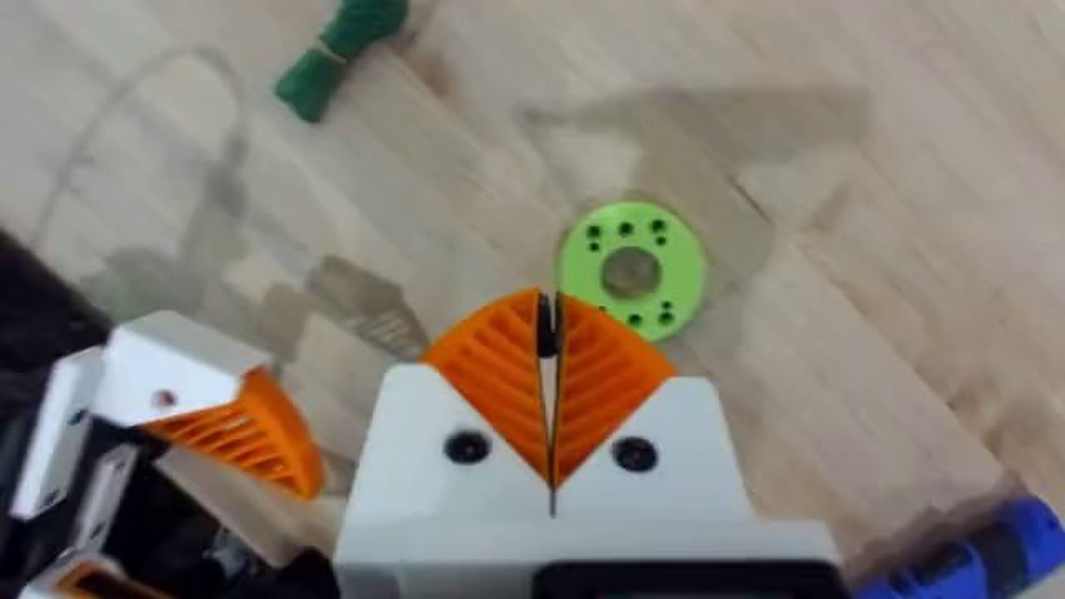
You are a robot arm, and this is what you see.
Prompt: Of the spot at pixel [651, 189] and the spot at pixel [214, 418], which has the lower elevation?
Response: the spot at pixel [651, 189]

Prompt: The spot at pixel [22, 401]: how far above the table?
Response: 18.7 cm

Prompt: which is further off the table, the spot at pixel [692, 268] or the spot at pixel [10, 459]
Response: the spot at pixel [10, 459]

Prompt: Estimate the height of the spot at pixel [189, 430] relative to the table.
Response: 16.6 cm

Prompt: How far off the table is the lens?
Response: 38.3 cm

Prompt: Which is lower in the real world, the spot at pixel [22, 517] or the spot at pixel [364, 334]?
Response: the spot at pixel [364, 334]

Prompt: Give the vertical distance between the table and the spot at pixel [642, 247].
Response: 2.0 cm

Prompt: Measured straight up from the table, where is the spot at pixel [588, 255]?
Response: 2.0 cm

